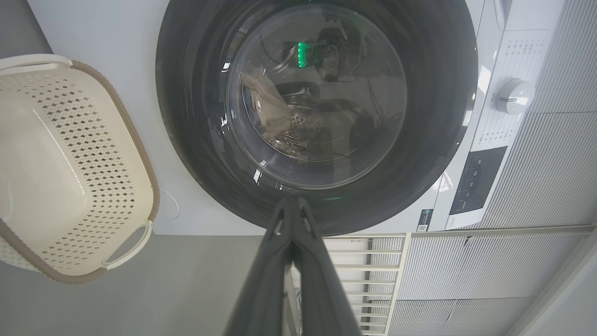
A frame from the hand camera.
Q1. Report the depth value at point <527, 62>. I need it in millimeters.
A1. 327 millimeters.

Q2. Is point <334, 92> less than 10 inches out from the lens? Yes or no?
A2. No.

